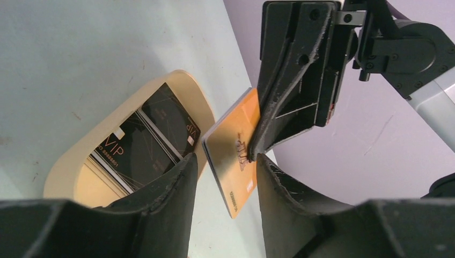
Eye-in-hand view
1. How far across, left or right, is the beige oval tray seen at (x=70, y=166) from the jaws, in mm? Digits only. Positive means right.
-97
